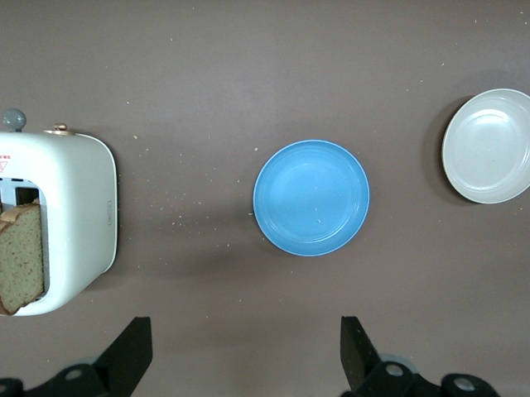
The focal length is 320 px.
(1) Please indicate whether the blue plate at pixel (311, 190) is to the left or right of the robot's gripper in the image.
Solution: right
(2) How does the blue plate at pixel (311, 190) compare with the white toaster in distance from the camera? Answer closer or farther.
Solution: farther
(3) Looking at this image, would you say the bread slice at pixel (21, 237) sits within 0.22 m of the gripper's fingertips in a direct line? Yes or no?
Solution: no
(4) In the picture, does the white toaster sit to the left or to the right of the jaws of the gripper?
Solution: left
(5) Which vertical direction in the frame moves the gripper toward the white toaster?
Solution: up
